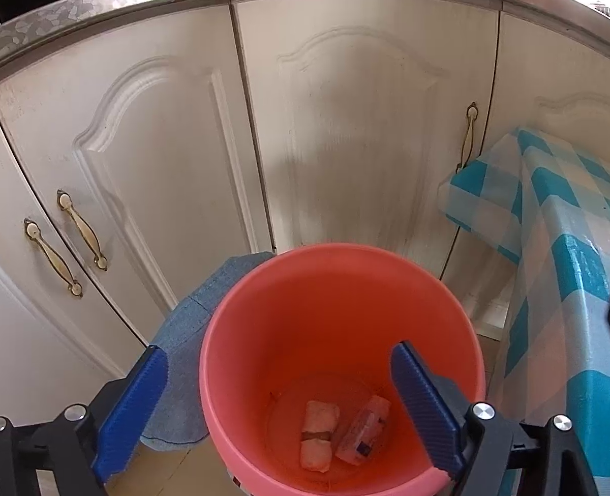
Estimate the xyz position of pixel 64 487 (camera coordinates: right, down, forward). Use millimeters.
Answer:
(-49, 50, 35)

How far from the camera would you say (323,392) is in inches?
15.39

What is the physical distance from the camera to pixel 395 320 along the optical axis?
296mm

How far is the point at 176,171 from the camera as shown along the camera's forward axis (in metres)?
0.442

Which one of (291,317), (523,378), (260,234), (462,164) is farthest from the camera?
(260,234)

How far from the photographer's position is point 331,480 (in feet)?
1.005

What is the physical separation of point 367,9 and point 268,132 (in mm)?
306

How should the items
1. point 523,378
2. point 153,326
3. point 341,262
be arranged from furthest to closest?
point 153,326 → point 341,262 → point 523,378

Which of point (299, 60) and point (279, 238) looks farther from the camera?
point (279, 238)

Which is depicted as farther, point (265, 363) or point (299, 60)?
point (299, 60)

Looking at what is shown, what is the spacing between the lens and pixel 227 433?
0.552 ft

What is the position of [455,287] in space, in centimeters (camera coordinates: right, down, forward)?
(33.1, 8.2, 62.5)

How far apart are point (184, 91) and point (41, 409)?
519 millimetres

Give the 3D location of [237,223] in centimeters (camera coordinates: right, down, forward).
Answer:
(-14.1, -5.1, 63.7)

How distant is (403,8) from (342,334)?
44.4cm

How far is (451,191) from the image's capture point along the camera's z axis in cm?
46.9

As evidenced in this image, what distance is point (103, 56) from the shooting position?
0.262 meters

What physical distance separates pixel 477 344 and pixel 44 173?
0.444 meters

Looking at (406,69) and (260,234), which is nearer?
(406,69)

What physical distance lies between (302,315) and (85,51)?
39.5 cm

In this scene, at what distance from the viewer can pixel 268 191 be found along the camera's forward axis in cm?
68.8

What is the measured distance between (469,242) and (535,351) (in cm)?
40.4

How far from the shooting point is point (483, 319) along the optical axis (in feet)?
2.103
